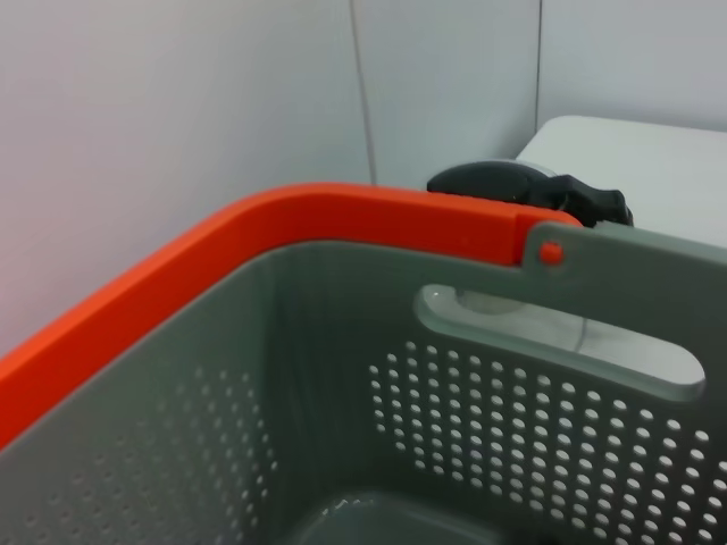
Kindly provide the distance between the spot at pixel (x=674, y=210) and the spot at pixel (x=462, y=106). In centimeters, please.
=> 19.3 cm.
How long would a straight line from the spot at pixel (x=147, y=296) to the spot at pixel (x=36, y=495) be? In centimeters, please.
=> 7.5 cm.
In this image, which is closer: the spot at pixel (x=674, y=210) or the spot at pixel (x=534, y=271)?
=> The spot at pixel (x=534, y=271).
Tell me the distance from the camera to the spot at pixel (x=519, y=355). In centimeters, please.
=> 28.6 cm.
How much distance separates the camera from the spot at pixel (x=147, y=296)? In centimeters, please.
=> 25.1 cm.
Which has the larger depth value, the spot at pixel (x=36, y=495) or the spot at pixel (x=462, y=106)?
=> The spot at pixel (x=462, y=106).
